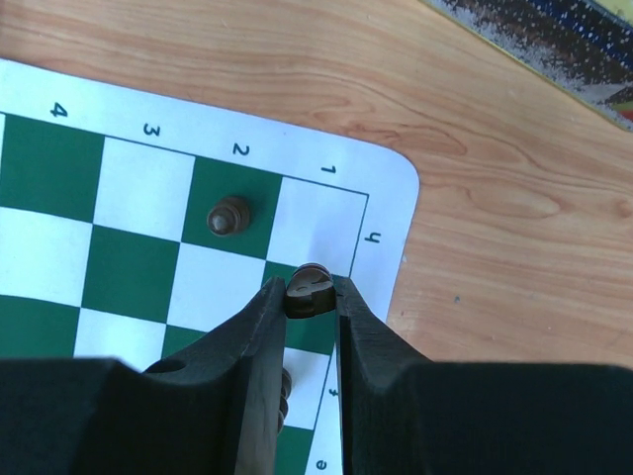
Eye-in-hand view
<question>nearer the camera? the point at (500, 254) or the point at (418, 442)
A: the point at (500, 254)
B: the point at (418, 442)</question>
<answer>B</answer>
<question>nearer the camera? the point at (343, 290) or the point at (155, 356)
A: the point at (155, 356)
B: the point at (343, 290)</question>
<answer>B</answer>
<question>Quick check: how far is the point at (500, 254) from the point at (155, 356)?
A: 16.1cm
B: 33.1cm
C: 7.8cm</question>
<answer>A</answer>
<question>What is the depth value of the point at (11, 280)?
A: 31.8cm
B: 18.2cm</question>
<answer>B</answer>
<question>In this picture, how far from the camera is the point at (455, 95)?
A: 3.9cm
B: 38.3cm
C: 17.9cm
D: 8.4cm</question>
<answer>C</answer>
<question>How distant is the point at (343, 290) from the point at (22, 254)?
A: 2.0cm
B: 7.4cm
C: 3.9cm
D: 14.1cm</question>
<answer>D</answer>
